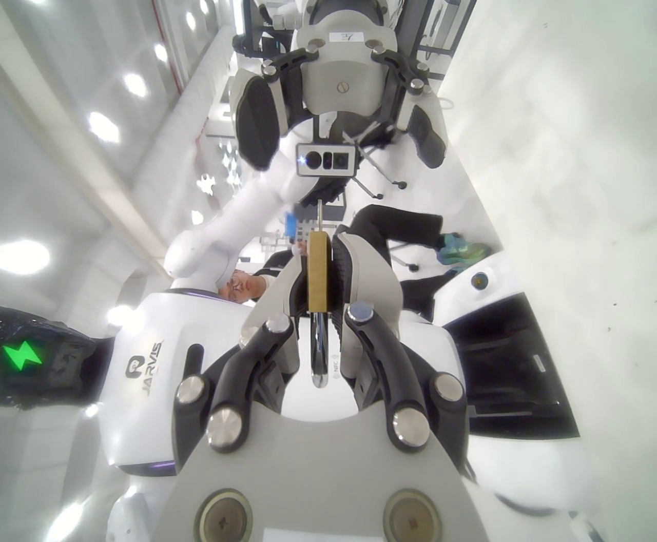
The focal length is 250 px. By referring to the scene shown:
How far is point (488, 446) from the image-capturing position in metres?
0.594

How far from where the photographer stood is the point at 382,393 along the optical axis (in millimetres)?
67

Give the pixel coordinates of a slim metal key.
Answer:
(319, 214)

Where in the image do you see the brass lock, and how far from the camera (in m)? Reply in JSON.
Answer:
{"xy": [317, 276], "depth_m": 0.099}

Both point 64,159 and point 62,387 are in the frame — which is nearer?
point 62,387

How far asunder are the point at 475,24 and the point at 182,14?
19.116 ft

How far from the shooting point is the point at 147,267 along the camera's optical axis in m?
4.147

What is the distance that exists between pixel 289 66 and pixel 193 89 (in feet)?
19.145

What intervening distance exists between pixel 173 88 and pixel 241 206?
17.741 ft

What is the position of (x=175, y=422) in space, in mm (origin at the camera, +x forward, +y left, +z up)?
(64, 40, -44)

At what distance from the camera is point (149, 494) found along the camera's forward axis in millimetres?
328

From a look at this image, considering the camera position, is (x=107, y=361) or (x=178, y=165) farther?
(x=178, y=165)

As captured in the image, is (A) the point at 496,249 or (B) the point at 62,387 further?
(A) the point at 496,249

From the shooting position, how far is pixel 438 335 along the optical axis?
467 mm

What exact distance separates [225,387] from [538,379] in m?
0.796

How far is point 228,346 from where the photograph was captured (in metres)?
0.390

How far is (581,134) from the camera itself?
0.203 metres

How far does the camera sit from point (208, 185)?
15.409 ft

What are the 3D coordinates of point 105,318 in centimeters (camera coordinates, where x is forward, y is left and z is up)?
(368.7, 342.1, -91.4)
